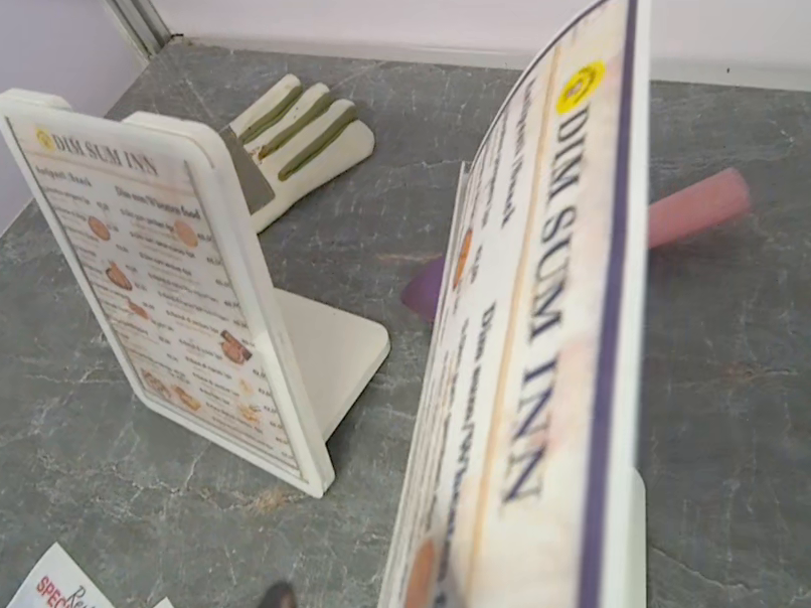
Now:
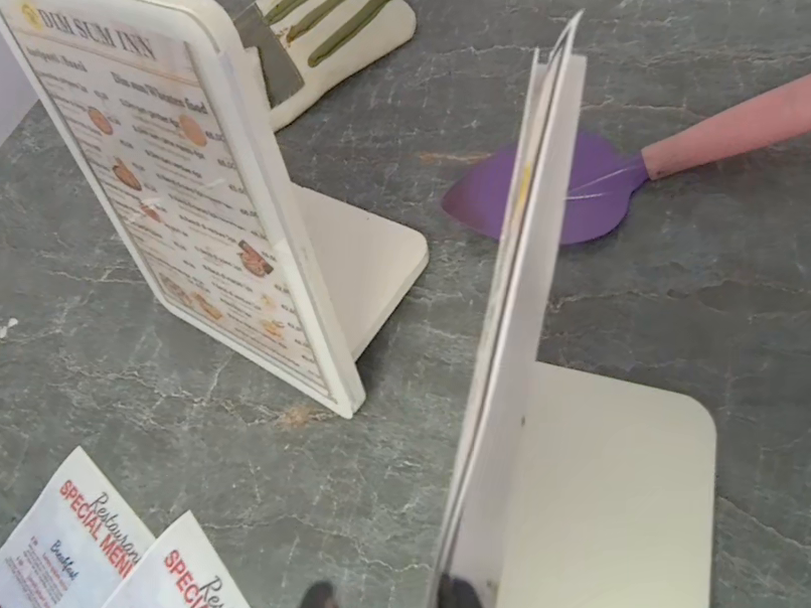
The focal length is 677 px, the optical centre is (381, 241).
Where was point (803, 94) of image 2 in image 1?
[697, 197]
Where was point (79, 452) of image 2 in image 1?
[57, 548]
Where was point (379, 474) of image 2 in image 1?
[348, 549]
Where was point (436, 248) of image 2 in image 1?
[396, 338]
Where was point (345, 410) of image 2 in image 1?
[316, 490]
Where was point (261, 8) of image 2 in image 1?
[234, 130]
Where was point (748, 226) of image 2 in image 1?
[662, 309]
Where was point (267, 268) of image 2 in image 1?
[246, 355]
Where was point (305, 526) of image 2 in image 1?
hidden
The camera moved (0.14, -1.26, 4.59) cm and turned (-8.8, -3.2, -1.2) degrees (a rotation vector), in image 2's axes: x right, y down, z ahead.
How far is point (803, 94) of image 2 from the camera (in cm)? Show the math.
Match in image 1: (697, 197)
Lens distortion: small, but non-square pixels can throw off triangulation
Estimated depth ~ 32.3 cm
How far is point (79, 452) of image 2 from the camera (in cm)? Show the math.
Match in image 1: (57, 548)
Lens distortion: small, but non-square pixels can throw off triangulation
Estimated depth ~ 41.3 cm
